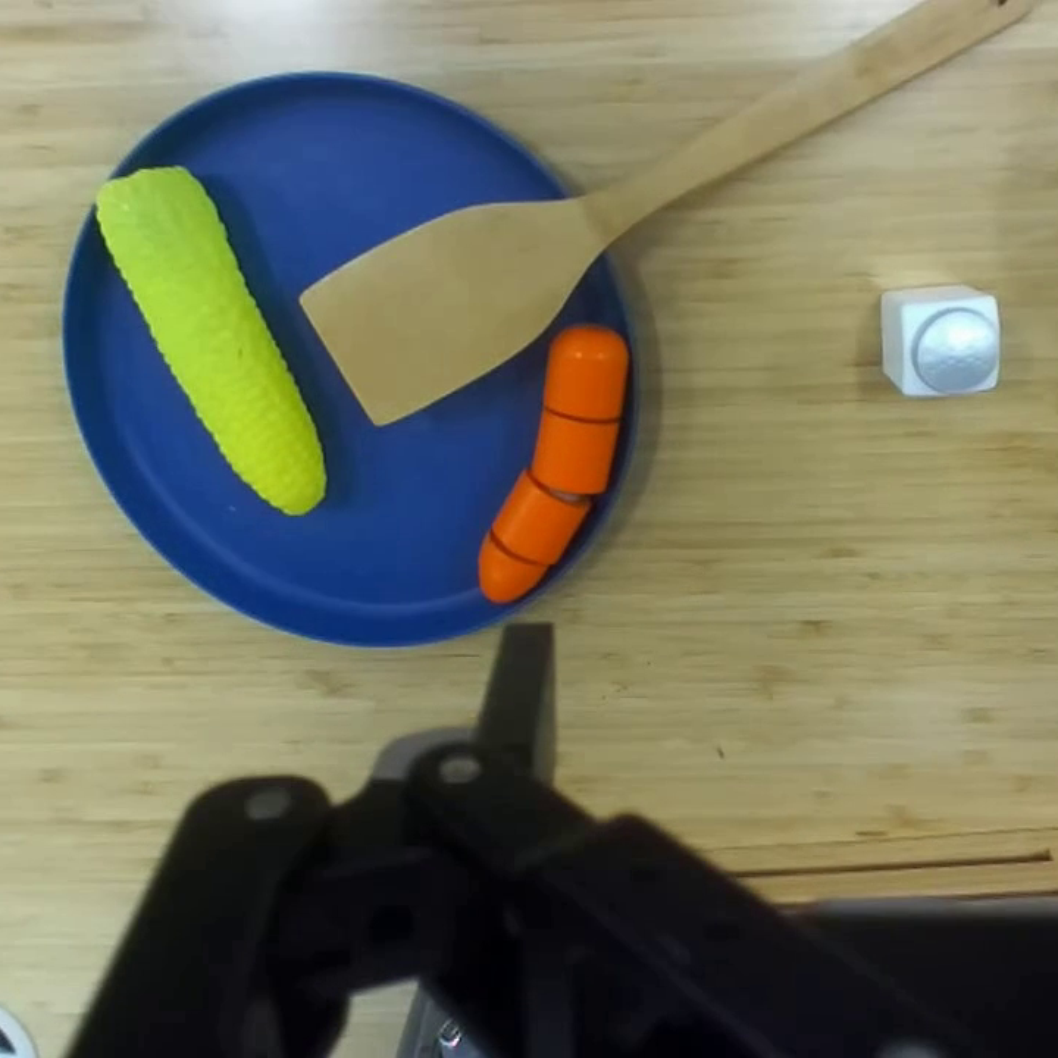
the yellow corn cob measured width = 4.2 centimeters
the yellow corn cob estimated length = 14.7 centimeters
